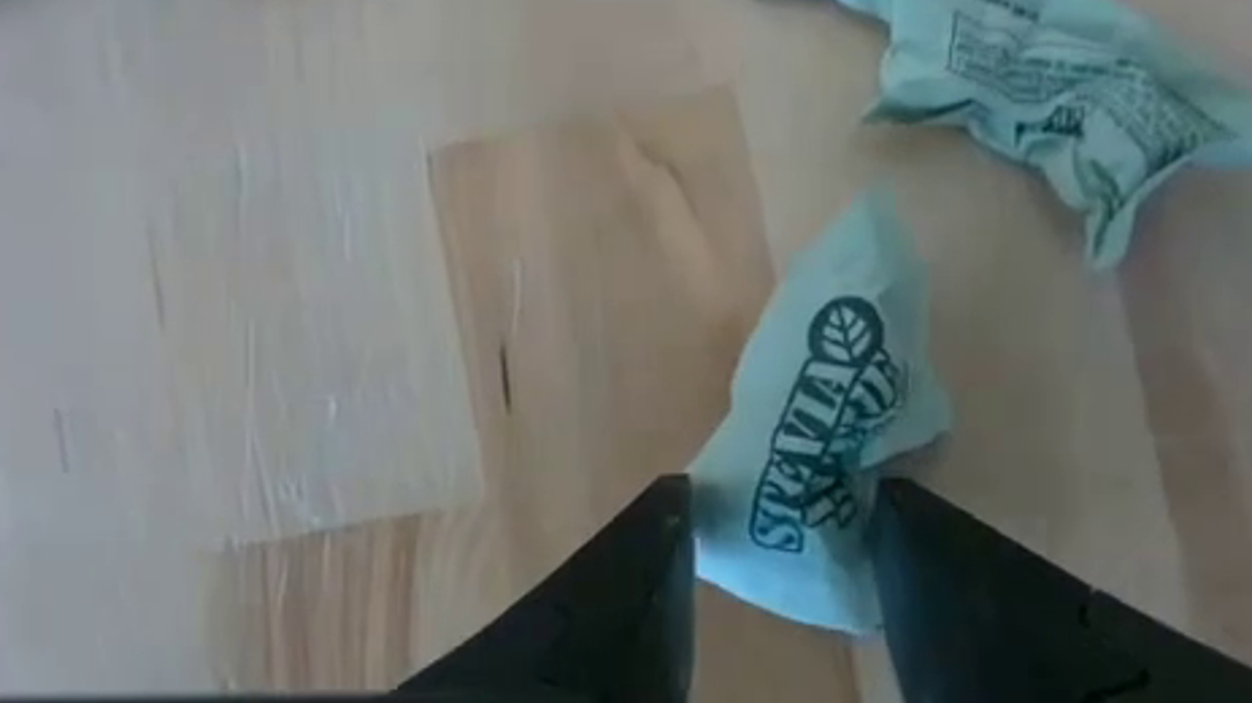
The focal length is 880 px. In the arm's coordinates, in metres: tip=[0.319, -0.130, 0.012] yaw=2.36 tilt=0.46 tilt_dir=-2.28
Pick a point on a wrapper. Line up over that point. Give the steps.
Wrapper: at (826, 442)
Spot straight below the gripper: (789, 515)
Offset right in the image ≈ 0.004 m
Offset up in the image ≈ 0.008 m
Image right, in the arm's axes = (cos(yaw), sin(yaw)) = (cos(2.36), sin(2.36)) = (-0.710, 0.704)
Image up, in the arm's axes = (-sin(yaw), cos(yaw)) = (-0.704, -0.710)
Move = offset right · image right + offset up · image up = 0.004 · (-0.710, 0.704) + 0.008 · (-0.704, -0.710) = (-0.008, -0.003) m
Goal = tip + move = (0.319, -0.130) + (-0.008, -0.003) = (0.311, -0.133) m
Distance to move = √((-0.008)² + (-0.003)²) = 0.009 m
Lined up to begin with (within 0.02 m)? 0.009 < 0.02, so yes
